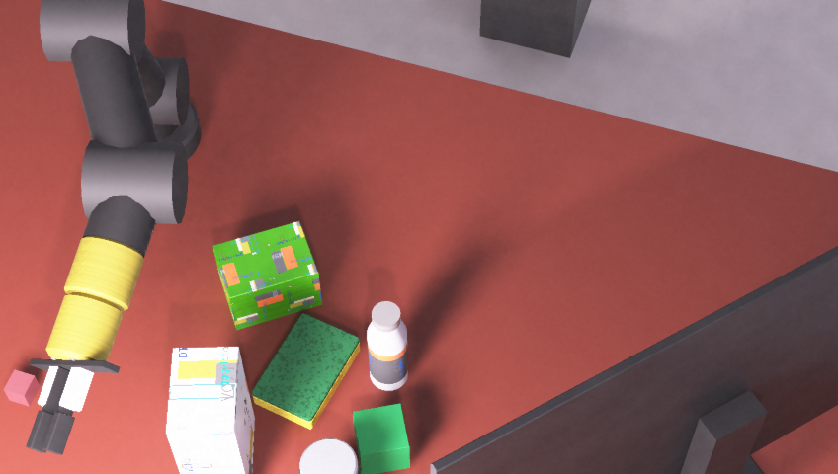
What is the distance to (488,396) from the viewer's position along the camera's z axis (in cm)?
158.0

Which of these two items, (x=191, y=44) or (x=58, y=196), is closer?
(x=58, y=196)

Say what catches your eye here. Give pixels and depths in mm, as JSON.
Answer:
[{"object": "box", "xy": [268, 275], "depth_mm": 1587}, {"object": "sponge", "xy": [306, 370], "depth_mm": 1572}]

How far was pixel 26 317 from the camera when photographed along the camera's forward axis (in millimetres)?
1641

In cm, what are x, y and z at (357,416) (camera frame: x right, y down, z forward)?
(-6.5, 18.8, 151.1)

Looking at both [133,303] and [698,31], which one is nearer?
[133,303]

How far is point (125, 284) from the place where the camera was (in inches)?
53.84

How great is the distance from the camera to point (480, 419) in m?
1.565

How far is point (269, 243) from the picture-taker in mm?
1610

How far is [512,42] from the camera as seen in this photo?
2.833 m

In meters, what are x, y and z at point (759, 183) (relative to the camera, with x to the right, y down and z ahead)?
(0.411, -0.065, 1.738)

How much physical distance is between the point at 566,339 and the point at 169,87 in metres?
0.540

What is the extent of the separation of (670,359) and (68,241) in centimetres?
84.9

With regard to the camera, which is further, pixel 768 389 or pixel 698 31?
pixel 698 31

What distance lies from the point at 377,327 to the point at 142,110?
0.325 metres

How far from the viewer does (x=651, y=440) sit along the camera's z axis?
123.7 centimetres

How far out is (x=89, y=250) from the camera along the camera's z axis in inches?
53.70

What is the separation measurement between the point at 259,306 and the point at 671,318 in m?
0.466
